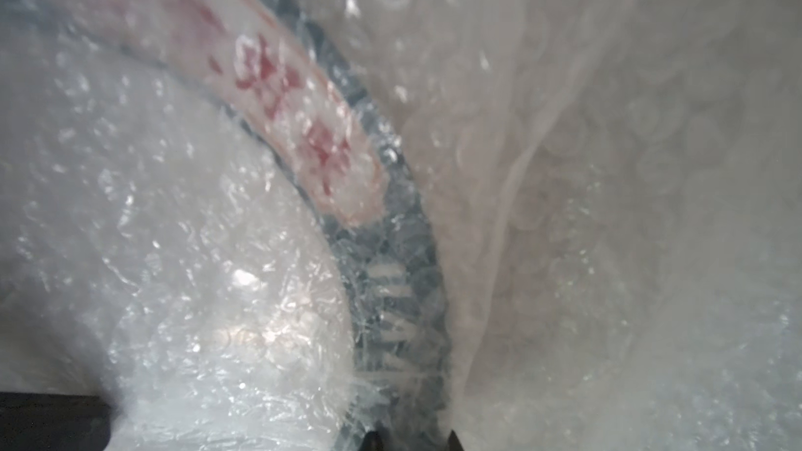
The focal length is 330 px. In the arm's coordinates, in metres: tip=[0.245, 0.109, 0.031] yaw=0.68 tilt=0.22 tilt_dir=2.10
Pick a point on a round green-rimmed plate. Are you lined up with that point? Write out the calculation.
Round green-rimmed plate: pixel (398, 299)
Spot straight below the gripper: (411, 400)
Gap right in the image ≈ -0.004 m
Gap up in the image ≈ 0.034 m
Image right, in the arm's axes = (cos(yaw), sin(yaw)) = (cos(0.68), sin(0.68)) = (0.778, 0.629)
Image up, in the arm's axes = (-sin(yaw), cos(yaw)) = (-0.629, 0.778)
Move = gap right · image right + gap up · image up = -0.004 · (0.778, 0.629) + 0.034 · (-0.629, 0.778) = (-0.024, 0.024) m
Goal = tip + move = (0.245, 0.109) + (-0.024, 0.024) = (0.221, 0.133) m
Distance to move = √((-0.024)² + 0.024²) = 0.034 m
Lined up (within 0.02 m)? 0.034 ≥ 0.02, so no
